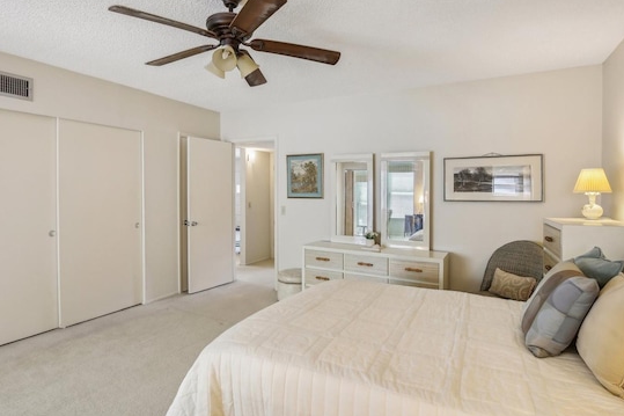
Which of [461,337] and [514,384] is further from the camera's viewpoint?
[461,337]

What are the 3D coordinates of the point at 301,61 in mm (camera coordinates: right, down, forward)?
(-94, -1267, 3014)

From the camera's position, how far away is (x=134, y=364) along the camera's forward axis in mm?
2649

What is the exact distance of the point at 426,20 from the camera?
2.31 meters

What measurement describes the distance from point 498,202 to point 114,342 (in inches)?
148

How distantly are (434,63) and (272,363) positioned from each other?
279 centimetres

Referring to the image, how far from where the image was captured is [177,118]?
4.40m

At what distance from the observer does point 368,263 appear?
12.2ft

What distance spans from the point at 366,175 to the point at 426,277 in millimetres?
1330

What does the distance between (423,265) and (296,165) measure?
2.00 metres

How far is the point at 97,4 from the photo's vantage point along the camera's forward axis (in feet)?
6.68

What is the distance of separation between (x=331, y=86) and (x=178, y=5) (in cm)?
198

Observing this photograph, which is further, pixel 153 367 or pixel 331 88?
pixel 331 88

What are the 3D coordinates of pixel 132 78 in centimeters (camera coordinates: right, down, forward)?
(-182, -131, 345)

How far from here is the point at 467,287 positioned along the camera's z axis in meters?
3.69

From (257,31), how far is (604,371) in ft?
8.46

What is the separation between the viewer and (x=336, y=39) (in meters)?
2.60

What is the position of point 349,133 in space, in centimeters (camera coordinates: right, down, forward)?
(44, -89, 422)

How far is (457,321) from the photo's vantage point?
1.92 m

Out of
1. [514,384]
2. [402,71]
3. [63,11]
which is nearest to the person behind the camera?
[514,384]

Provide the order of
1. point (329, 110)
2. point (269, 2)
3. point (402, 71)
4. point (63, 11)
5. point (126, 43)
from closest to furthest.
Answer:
point (269, 2)
point (63, 11)
point (126, 43)
point (402, 71)
point (329, 110)

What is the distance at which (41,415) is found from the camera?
6.71ft

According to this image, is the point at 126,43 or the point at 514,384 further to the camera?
the point at 126,43
